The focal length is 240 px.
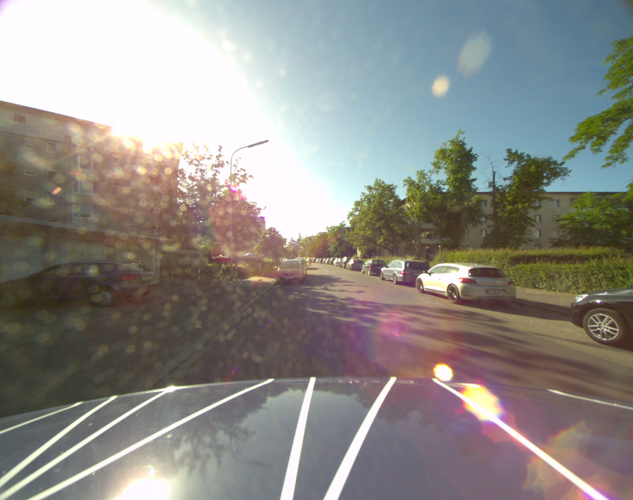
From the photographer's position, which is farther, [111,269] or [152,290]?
[152,290]

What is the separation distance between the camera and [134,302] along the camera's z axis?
840 centimetres

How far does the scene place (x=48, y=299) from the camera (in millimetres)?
6797

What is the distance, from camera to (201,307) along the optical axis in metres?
7.88

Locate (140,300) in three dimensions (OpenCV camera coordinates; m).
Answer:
(-6.32, 1.83, 8.40)

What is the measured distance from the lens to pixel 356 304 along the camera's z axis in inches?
331

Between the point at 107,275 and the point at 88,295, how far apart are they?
76 cm

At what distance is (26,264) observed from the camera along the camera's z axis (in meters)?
8.36

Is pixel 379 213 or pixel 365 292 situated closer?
pixel 365 292

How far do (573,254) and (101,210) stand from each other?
3977 cm

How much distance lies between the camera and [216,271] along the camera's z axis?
1704 cm

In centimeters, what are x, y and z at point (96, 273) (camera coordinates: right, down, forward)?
(-663, 72, 704)

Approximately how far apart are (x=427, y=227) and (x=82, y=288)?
4563 cm

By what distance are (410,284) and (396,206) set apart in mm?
33830

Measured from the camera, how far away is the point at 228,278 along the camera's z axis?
1728cm

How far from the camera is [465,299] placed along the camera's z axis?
7410 mm

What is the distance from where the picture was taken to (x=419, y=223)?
43.4 meters

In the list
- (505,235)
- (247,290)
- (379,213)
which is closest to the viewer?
(247,290)

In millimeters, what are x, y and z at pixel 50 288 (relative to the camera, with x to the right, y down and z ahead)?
(-7786, 1128, 6827)

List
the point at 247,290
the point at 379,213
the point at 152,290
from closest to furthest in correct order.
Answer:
the point at 152,290 → the point at 247,290 → the point at 379,213

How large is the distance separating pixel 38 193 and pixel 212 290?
27.1 metres

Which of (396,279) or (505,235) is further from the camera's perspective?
(505,235)

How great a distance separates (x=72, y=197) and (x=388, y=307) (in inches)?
1346
